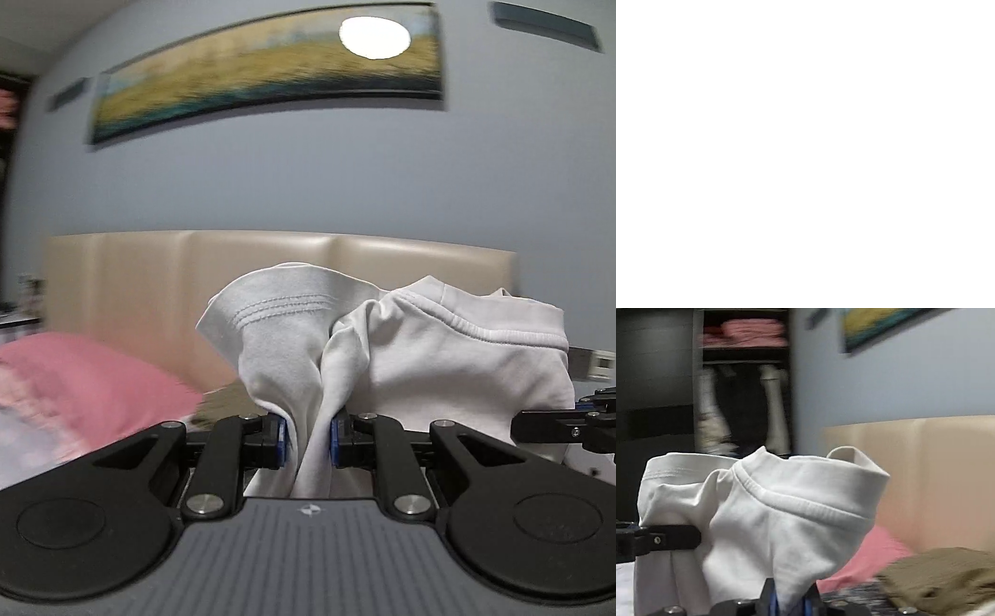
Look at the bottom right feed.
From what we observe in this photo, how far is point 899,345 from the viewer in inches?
56.89

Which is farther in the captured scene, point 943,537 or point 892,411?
point 892,411

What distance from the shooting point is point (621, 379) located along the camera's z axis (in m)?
2.542

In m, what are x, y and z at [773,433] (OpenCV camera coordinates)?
(-0.316, -0.289, 3.116)

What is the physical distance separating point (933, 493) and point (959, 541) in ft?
0.711

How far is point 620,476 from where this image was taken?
2450 mm

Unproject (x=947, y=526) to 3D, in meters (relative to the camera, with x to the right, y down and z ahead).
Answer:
(0.513, 0.216, 1.042)

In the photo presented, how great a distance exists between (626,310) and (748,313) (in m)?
1.284

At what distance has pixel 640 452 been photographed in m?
2.521

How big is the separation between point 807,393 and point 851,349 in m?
0.935

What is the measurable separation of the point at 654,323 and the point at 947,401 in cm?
276.9

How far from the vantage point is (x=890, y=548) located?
1065 millimetres

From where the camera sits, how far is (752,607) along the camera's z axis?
9.5cm

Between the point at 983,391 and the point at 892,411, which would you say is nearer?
the point at 983,391

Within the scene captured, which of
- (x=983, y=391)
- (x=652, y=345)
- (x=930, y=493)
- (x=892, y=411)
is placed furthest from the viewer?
(x=652, y=345)

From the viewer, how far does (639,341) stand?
8.583ft

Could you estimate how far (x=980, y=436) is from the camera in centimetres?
89.3

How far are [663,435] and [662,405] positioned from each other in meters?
0.284

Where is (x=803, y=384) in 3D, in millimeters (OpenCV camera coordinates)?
(-21, -730, 2910)

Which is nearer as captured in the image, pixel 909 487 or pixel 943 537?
pixel 943 537

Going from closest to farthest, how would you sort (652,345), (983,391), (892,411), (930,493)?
(983,391) < (930,493) < (892,411) < (652,345)

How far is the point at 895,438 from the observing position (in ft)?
4.470

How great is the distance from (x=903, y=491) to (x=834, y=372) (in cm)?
121.0
